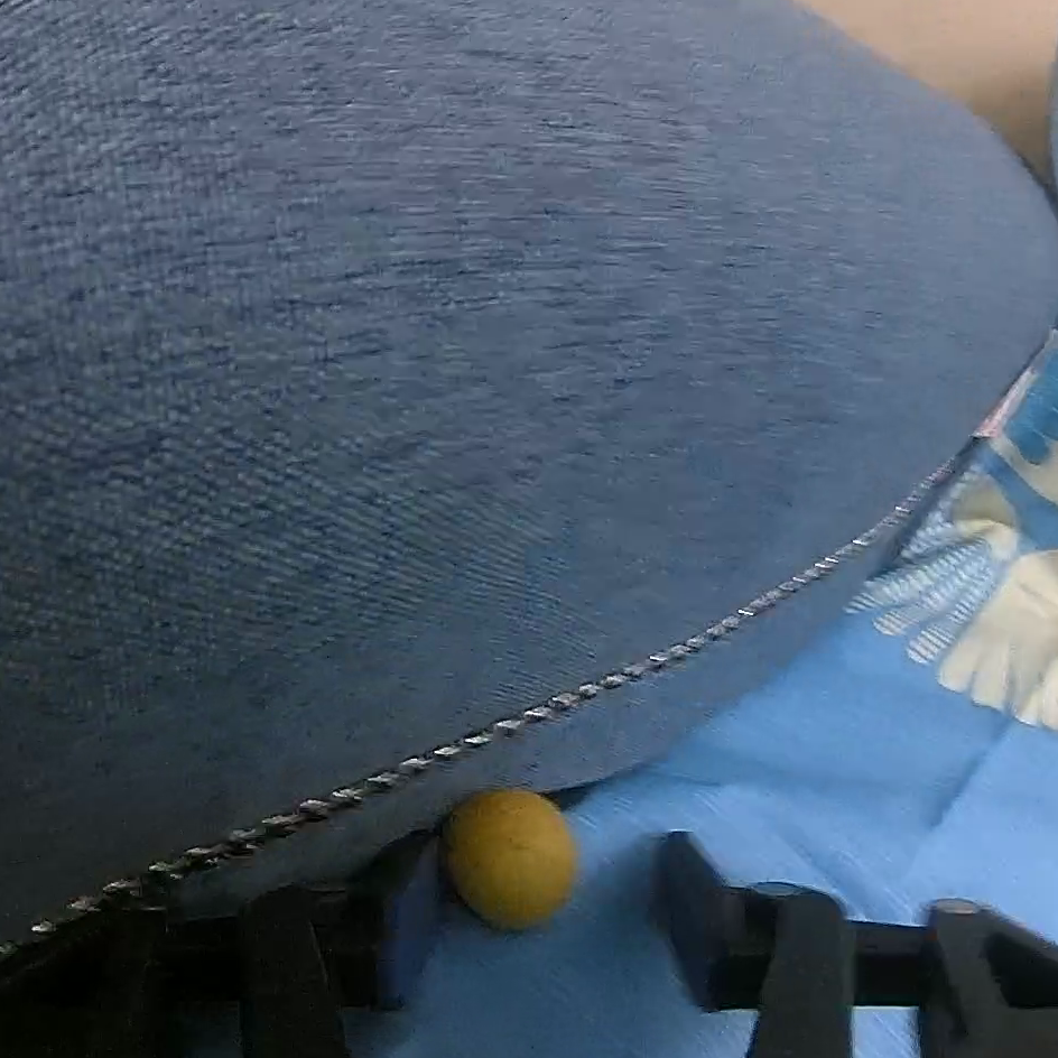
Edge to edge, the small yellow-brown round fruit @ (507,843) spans 23 mm.
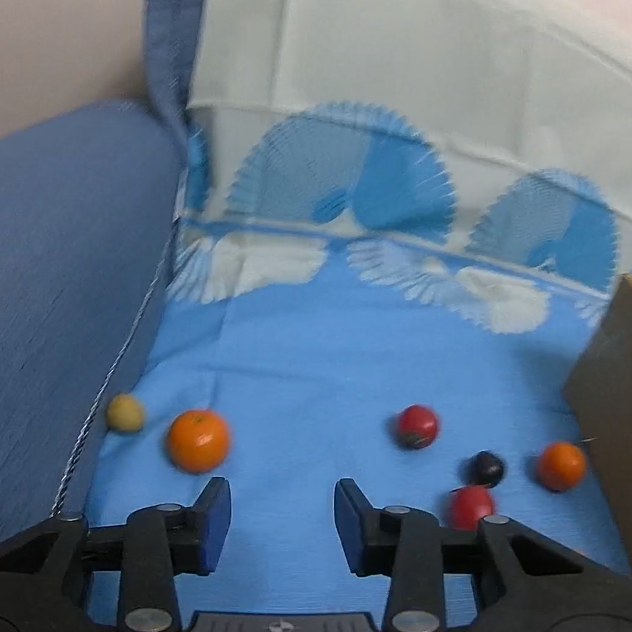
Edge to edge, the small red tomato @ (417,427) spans 31 mm.
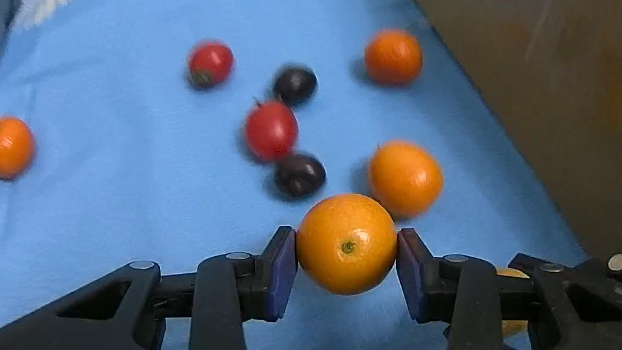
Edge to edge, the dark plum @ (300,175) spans 26 mm.
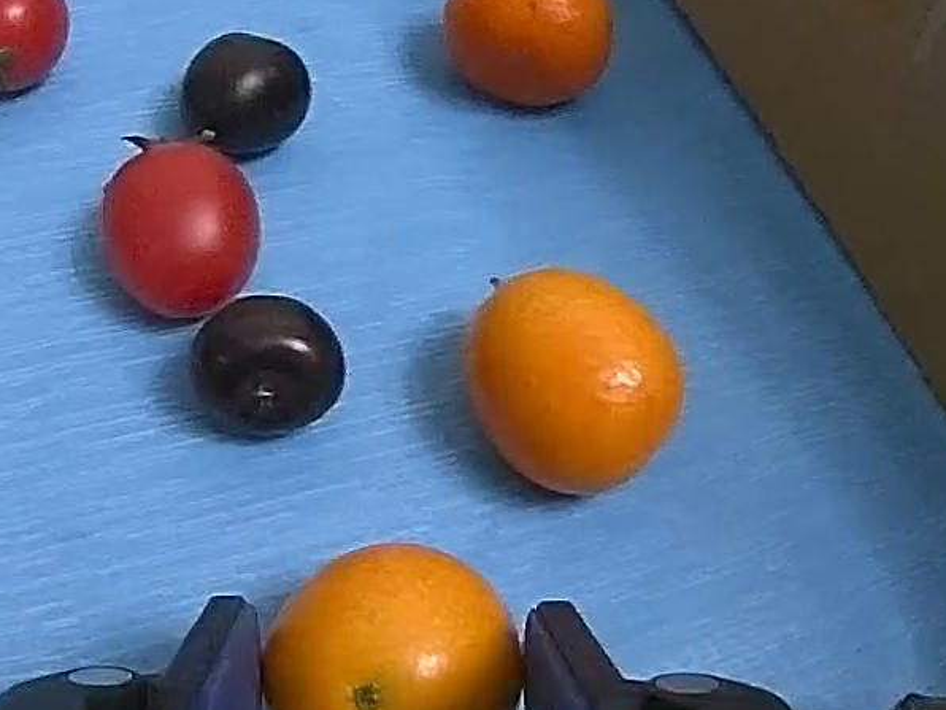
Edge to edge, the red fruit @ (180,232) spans 31 mm.
